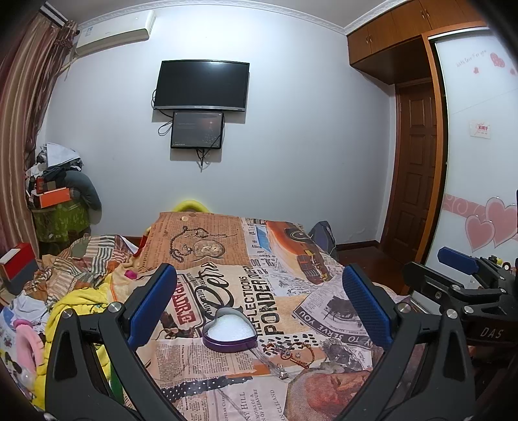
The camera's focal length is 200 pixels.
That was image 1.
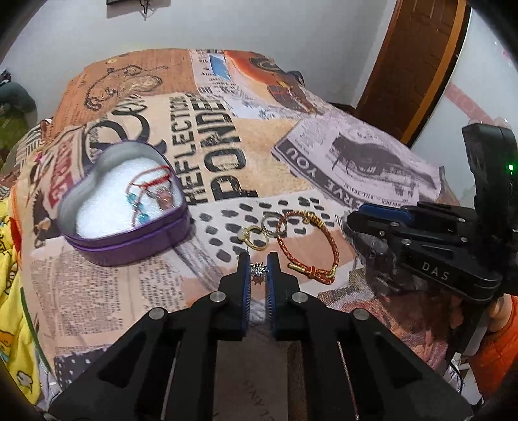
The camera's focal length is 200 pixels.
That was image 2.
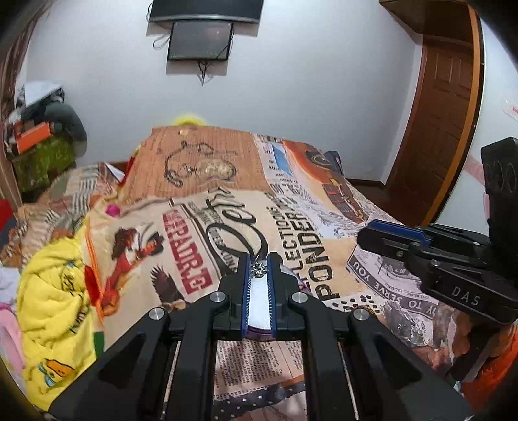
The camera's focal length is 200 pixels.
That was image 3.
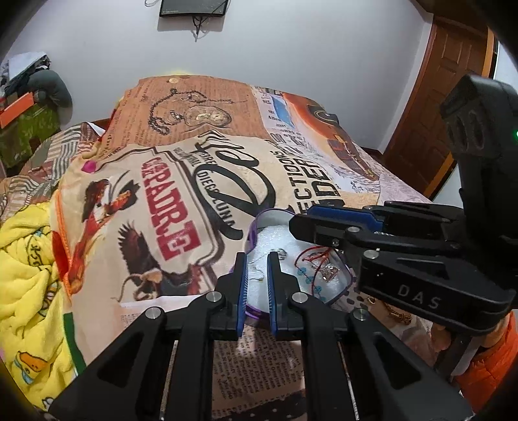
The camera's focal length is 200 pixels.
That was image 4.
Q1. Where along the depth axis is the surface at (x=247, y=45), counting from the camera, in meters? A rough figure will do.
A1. 1.0 m

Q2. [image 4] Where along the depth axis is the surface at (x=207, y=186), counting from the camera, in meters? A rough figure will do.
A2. 0.2 m

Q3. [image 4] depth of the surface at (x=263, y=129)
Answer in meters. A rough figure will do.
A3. 0.5 m

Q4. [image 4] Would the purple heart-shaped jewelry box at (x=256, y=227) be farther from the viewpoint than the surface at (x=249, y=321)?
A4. yep

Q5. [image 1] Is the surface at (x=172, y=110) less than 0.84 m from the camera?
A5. nope

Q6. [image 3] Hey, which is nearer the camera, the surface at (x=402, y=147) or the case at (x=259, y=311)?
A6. the case at (x=259, y=311)

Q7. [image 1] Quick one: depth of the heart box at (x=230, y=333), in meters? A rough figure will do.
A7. 0.3 m

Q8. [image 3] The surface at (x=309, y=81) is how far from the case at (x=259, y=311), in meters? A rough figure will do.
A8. 1.6 m

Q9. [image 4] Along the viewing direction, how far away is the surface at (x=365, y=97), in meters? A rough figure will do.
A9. 1.5 m

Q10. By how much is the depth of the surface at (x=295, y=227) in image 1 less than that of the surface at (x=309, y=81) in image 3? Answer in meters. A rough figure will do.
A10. 0.3 m

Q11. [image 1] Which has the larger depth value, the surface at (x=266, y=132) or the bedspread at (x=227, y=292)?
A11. the surface at (x=266, y=132)

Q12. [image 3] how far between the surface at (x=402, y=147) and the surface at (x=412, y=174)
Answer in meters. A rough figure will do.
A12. 0.3 m

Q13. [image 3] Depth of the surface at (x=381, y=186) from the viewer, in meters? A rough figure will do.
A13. 2.1 m

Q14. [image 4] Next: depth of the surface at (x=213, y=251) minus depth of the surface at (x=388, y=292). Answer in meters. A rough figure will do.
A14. 0.1 m

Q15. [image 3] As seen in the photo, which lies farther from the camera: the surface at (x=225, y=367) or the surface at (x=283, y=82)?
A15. the surface at (x=283, y=82)

